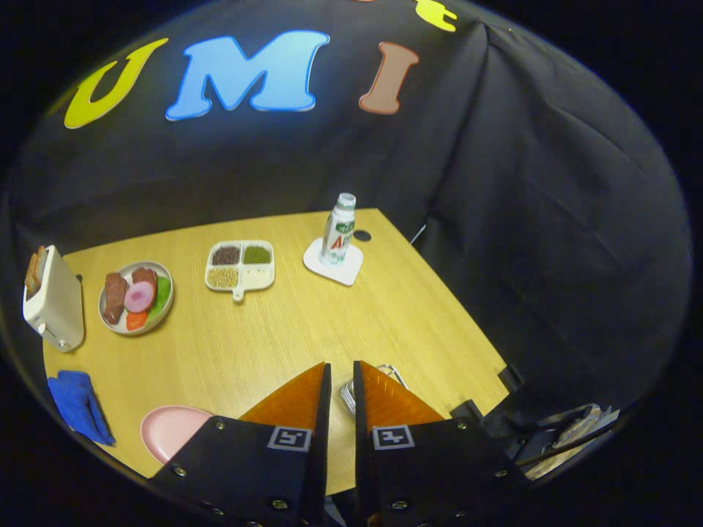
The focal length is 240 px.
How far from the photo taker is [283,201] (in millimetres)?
653

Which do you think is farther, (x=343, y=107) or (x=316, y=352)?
(x=343, y=107)

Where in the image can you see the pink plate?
(168, 432)

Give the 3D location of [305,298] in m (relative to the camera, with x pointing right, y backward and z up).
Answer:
(-0.099, -0.500, -0.088)

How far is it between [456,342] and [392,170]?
62.6 centimetres

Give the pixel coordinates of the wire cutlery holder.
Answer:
[392,373]

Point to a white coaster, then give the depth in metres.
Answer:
(337, 274), 0.576 metres

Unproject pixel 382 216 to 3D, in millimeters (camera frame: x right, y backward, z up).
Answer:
(122, -900, 211)

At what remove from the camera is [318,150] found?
56.3 cm

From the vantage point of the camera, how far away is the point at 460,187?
765 mm

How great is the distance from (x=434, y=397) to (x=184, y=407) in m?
0.457

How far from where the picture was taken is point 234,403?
0.281 m

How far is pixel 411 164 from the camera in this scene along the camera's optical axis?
72.3 cm

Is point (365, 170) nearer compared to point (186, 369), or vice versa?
point (186, 369)

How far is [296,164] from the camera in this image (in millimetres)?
573

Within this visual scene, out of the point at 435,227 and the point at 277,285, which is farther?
the point at 435,227

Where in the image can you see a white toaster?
(54,300)

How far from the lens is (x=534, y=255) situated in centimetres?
57.3

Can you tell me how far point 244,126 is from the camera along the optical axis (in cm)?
41.9

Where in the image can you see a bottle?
[338, 228]

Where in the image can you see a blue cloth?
(78, 406)

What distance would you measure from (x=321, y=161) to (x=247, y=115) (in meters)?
0.264

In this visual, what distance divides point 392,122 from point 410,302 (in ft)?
1.944
